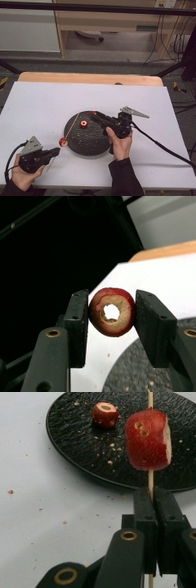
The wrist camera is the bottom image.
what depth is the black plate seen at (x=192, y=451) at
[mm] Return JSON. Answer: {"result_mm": 213}
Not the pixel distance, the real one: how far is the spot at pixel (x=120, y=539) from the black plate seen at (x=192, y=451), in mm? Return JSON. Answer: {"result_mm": 186}
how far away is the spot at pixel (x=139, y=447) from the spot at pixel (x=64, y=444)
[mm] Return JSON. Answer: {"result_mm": 128}
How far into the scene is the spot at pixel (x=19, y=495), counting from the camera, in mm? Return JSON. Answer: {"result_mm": 184}
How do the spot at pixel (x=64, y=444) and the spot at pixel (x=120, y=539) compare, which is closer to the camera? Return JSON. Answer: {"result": "spot at pixel (x=120, y=539)"}
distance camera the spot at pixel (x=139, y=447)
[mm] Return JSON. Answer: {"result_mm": 80}
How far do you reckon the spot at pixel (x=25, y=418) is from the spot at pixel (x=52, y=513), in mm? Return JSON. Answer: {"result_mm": 144}
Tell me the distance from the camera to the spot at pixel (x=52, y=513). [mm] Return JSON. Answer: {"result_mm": 172}
